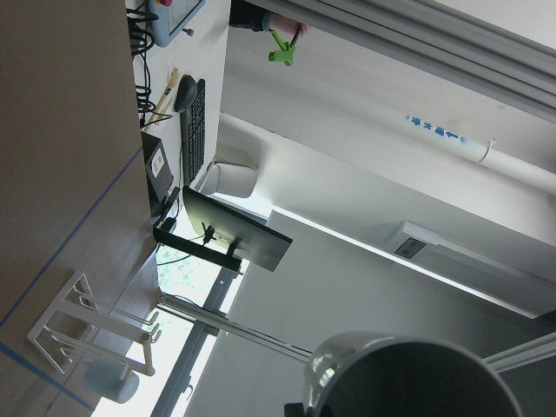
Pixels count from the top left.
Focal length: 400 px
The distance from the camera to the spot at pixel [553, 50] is 16.0 inches.
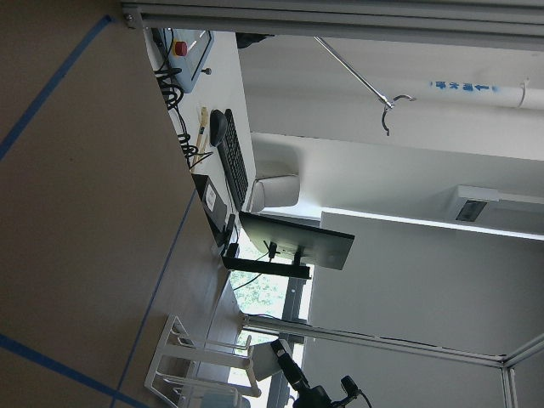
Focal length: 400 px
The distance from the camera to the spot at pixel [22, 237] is 14.8 inches.
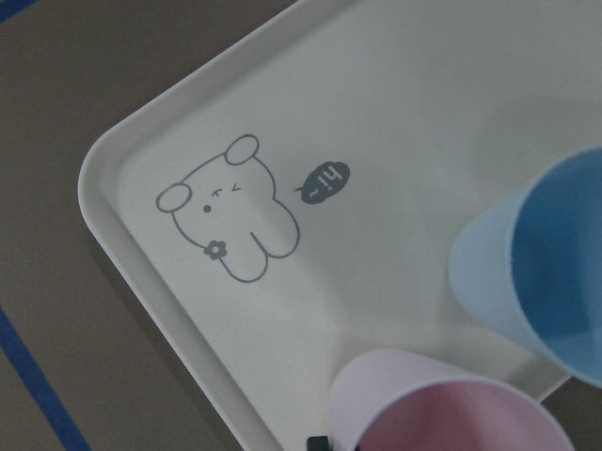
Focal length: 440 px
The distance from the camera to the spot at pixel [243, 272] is 8.4 inches.
